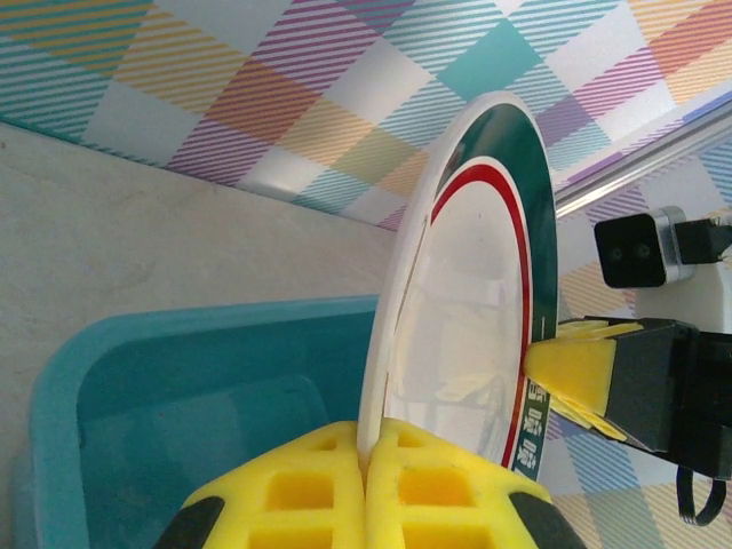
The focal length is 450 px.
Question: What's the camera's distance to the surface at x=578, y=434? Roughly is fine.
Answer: 29 inches

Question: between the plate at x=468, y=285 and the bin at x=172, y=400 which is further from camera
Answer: The bin

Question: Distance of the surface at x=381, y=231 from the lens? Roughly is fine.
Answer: 30 inches

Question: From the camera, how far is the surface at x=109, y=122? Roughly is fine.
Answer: 17 inches

